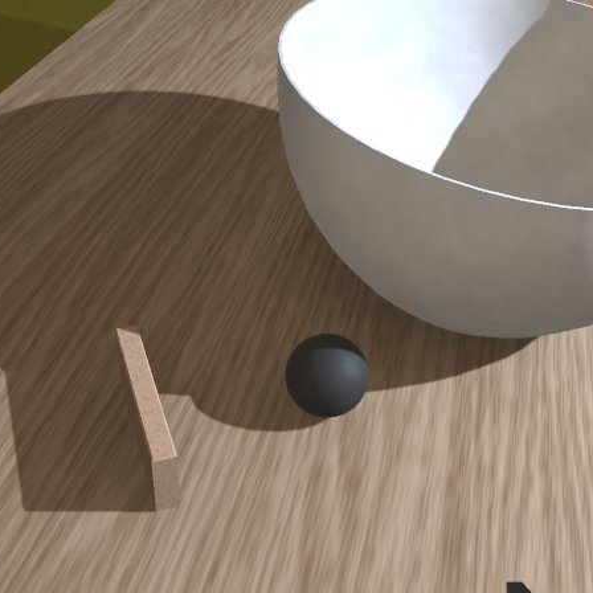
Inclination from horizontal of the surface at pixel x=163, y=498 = 90 deg
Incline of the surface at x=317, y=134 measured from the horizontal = 88 deg
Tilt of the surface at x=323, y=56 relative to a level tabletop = 81 deg
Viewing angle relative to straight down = 50 deg
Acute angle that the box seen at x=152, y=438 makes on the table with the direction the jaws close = 69 deg
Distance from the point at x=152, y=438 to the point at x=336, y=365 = 3.4 inches
